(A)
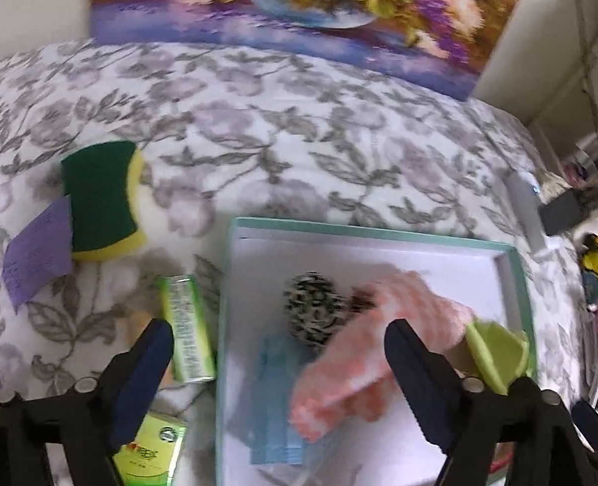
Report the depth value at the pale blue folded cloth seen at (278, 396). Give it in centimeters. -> 17.2
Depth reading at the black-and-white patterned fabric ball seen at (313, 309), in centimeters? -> 17.3
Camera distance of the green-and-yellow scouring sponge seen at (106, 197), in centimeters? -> 19.7
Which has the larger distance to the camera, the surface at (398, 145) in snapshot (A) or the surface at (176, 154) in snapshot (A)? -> surface at (398, 145) in snapshot (A)
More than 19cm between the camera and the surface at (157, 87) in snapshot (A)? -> Yes.
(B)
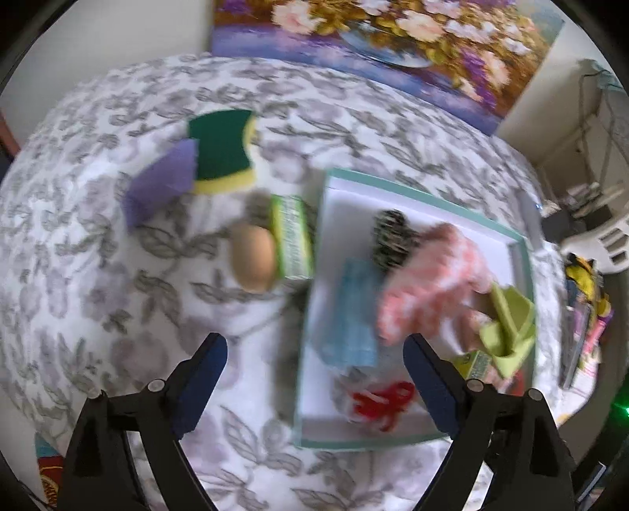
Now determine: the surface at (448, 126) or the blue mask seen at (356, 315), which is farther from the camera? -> surface at (448, 126)
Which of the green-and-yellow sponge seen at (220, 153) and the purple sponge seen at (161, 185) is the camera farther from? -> green-and-yellow sponge
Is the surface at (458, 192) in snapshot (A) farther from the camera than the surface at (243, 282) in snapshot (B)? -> Yes.
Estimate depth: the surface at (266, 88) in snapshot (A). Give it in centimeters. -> 32.2
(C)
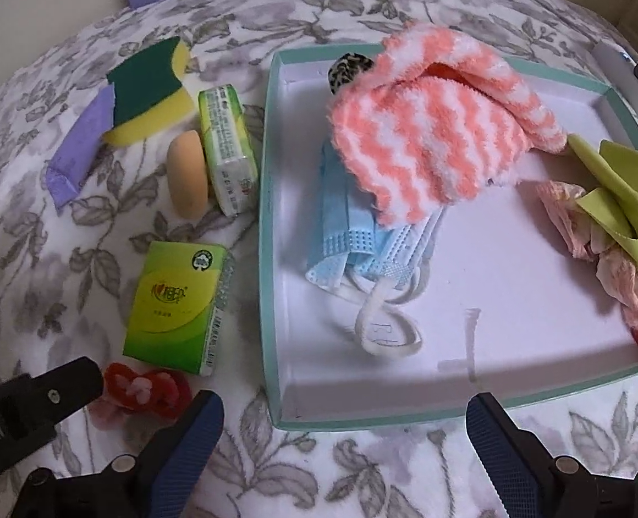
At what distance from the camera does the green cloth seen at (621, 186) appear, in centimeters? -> 13.5
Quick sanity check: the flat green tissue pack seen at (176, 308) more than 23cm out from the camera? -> No.
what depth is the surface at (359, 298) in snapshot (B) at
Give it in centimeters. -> 17.8
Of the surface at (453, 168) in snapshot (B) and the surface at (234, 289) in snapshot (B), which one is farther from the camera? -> surface at (453, 168) in snapshot (B)
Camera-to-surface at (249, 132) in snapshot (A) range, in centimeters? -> 28.0
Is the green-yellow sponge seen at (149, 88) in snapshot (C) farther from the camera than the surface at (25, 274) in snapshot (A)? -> Yes.
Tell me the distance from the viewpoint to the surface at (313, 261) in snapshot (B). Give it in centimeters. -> 17.8
